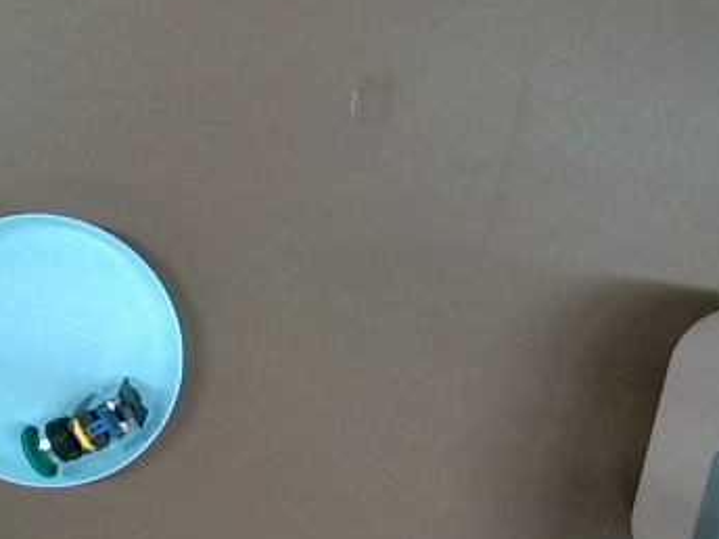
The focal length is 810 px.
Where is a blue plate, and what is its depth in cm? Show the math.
Pixel: (36, 310)
Edges: (42, 216), (42, 485)
Size in pixels = 485 - 216 = 269 px
True size: about 18.2 cm
Depth = focal length * true size / size in pixels = 810 * 18.2 / 269 = 54.8 cm
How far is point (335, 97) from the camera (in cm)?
52.4
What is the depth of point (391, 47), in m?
0.518
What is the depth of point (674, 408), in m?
0.516
